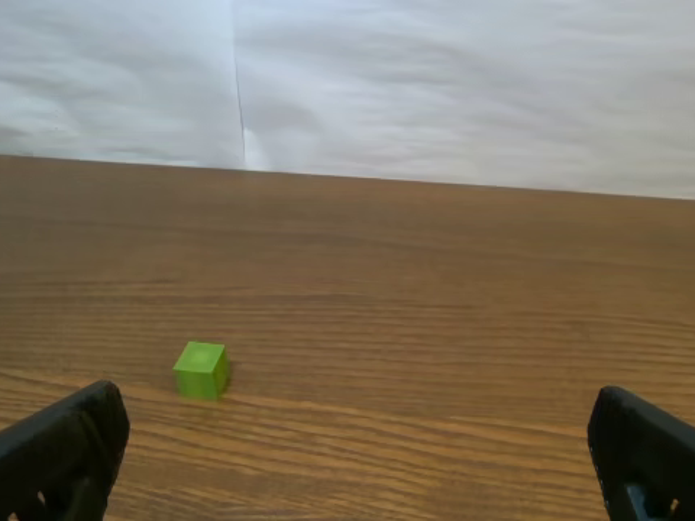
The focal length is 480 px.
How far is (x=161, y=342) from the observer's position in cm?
36.8

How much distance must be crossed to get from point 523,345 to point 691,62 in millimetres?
410

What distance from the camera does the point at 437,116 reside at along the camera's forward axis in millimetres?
593

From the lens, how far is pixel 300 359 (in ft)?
1.149

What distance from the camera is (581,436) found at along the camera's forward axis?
0.294 metres

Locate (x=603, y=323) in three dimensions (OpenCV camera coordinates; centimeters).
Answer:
(21.3, 5.2, 38.9)

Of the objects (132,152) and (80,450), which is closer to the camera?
(80,450)

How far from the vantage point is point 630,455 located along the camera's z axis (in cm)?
8.3

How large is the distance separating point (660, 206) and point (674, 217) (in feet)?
0.103

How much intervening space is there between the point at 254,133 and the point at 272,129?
1.06 inches

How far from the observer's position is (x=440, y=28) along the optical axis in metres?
0.539

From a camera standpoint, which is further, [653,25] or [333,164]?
[333,164]

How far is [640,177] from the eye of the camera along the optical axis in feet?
1.960

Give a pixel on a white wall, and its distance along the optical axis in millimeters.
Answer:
(474, 87), 569 millimeters

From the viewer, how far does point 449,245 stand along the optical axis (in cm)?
49.6

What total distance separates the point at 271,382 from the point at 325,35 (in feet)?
1.376

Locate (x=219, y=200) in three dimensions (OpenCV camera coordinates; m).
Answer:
(-0.157, -0.074, 0.584)

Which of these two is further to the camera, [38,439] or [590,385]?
[590,385]
